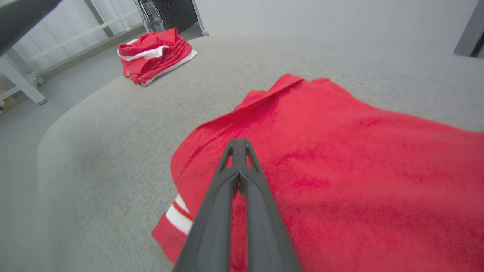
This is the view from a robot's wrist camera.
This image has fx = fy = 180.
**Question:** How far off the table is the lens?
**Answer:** 12.9 cm

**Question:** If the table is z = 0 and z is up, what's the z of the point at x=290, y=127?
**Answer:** 2.6 cm

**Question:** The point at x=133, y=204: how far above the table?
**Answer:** 0.0 cm

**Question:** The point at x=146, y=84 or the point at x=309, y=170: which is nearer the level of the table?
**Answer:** the point at x=146, y=84

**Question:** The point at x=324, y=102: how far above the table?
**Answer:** 1.7 cm

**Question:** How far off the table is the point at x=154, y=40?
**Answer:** 3.4 cm

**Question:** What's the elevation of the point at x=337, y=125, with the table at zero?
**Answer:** 2.2 cm

